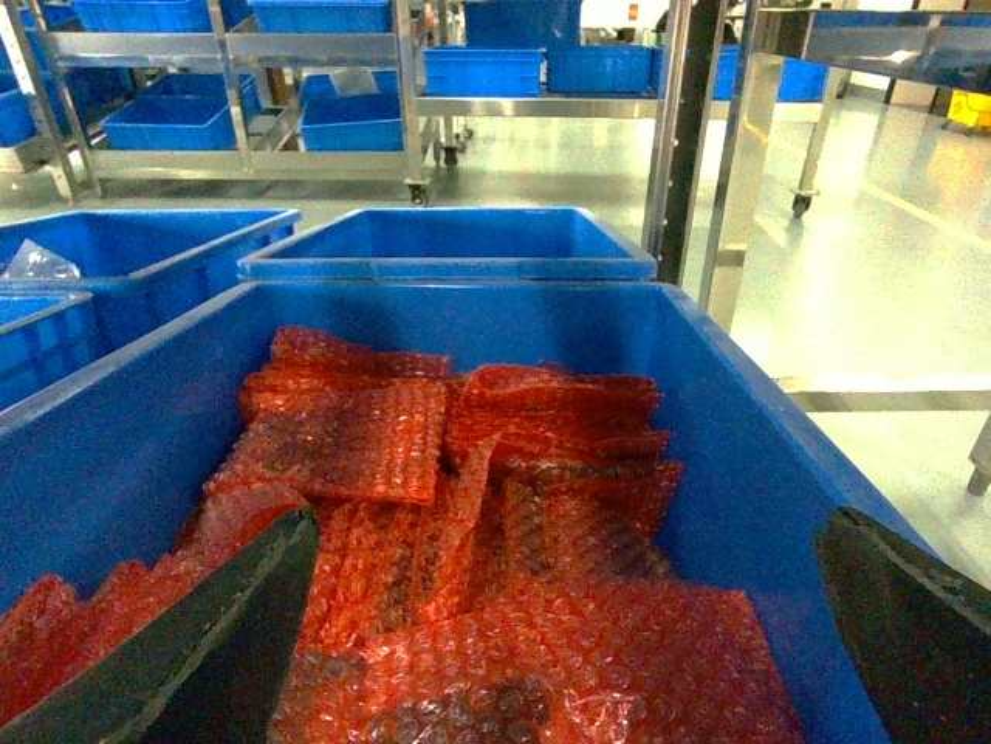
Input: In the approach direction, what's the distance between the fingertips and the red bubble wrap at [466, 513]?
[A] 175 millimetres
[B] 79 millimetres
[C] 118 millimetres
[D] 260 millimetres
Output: [A]
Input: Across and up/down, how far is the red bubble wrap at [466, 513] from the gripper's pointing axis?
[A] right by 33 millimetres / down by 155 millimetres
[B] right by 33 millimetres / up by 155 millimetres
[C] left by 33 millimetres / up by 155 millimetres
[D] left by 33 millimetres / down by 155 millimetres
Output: [D]
